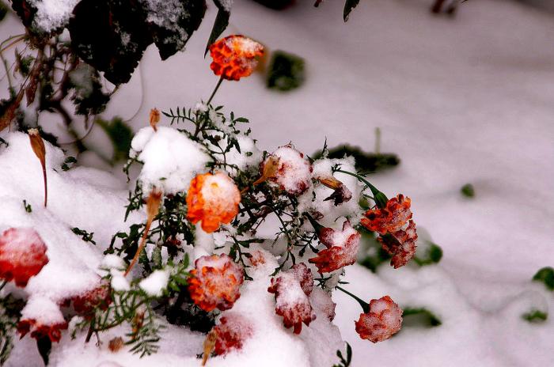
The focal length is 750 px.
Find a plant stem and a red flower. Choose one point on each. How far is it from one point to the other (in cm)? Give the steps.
Plant stem: at (357, 298), depth ~ 60.2 cm
Red flower: at (294, 297), depth ~ 56.0 cm
Difference across the image ~ 5.2 cm
Depth difference = 60.2 - 56.0 = 4.2 cm
Total distance = sqrt(difference across the image**2 + depth difference**2) = sqrt(5.2**2 + 4.2**2) = 6.7 cm
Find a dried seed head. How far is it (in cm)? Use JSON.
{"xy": [39, 155], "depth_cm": 53.2}
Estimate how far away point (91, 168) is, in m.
0.841
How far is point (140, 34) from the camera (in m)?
0.607
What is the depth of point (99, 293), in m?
0.544
